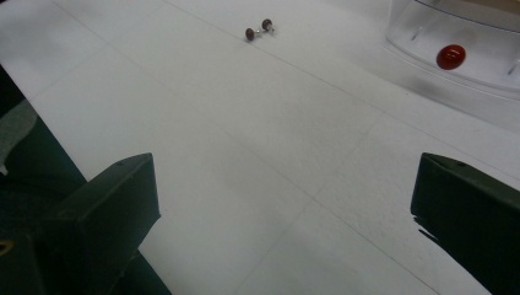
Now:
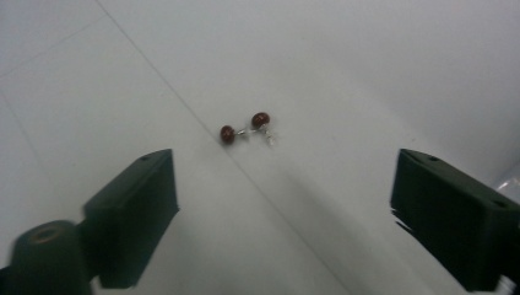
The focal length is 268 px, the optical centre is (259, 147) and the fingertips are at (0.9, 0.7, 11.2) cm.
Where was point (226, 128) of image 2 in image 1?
[248, 29]
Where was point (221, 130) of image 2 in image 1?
[245, 31]
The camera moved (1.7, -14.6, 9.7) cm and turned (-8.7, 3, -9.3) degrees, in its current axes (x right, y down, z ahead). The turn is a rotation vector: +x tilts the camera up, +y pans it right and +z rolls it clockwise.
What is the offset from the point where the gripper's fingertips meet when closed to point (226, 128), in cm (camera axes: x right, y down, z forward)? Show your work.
Same point in image 1: (248, 29)
Lens distortion: small
Corrected for the turn = (248, 29) rotated by (8.7, -3, 9.3) degrees = (257, -25)
Disparity in y = -25 - 128 = -153 px
Pixels from centre = -25 - 147 = -172 px
Depth = (focal length · move down - pixels from centre · move ahead) / disparity = (268 · (-14.6) - (-172) · 9.7) / (-153) = (-3912.8 - (-1668.4)) / (-153) = -2244.4 / (-153) = 14.7 cm
Right of the camera = (x - centre x) · depth / focal length = (226 - 259) · 14.7 / 268 = -1.8 cm
Down from the camera = (y - centre y) · depth / focal length = (128 - 147) · 14.7 / 268 = -1.0 cm
From the fingertips = (right, down, depth) - fingertips = (-1.8, -1.0, 14.7) - (0.9, 0.7, 11.2) = (-2.7, -1.7, 3.5) cm
Between the fingers? no
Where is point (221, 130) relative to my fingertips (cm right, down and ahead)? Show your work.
Same point in image 1: (245, 31)
Lens distortion: small
Corrected for the turn = (245, 31) rotated by (8.7, -3, 9.3) degrees = (253, -23)
Disparity in y = -23 - 130 = -153 px
Pixels from centre = -23 - 147 = -170 px
Depth = (focal length · move down - pixels from centre · move ahead) / disparity = (268 · (-14.6) - (-170) · 9.7) / (-153) = (-3912.8 - (-1649)) / (-153) = -2263.8 / (-153) = 14.8 cm
Right of the camera = (x - centre x) · depth / focal length = (221 - 259) · 14.8 / 268 = -2.1 cm
Down from the camera = (y - centre y) · depth / focal length = (130 - 147) · 14.8 / 268 = -0.9 cm
From the fingertips = (right, down, depth) - fingertips = (-2.1, -0.9, 14.8) - (0.9, 0.7, 11.2) = (-3.0, -1.6, 3.6) cm
Between the fingers? no
